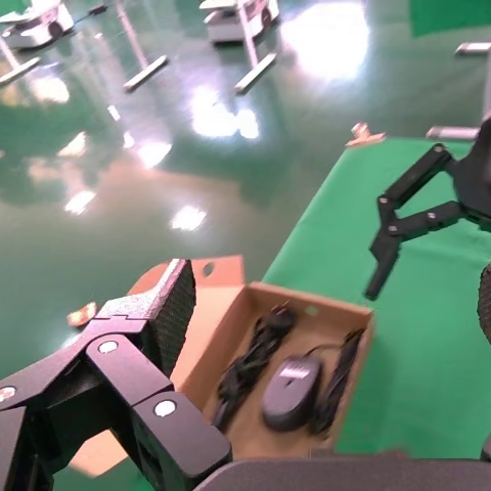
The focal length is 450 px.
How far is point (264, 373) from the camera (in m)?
0.56
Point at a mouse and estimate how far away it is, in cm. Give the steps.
Location: (289, 392)
Opposite edges: (280, 431), (299, 356)
Size in the image = sqrt((299 - 280)^2 + (431 - 356)^2) = 77 px
Actual size ≈ 8.6 cm
Depth = focal length * actual size / size in the image = 450 * 8.6 / 77 = 50.3 cm
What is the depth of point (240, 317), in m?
0.59
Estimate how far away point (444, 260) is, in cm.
64.0
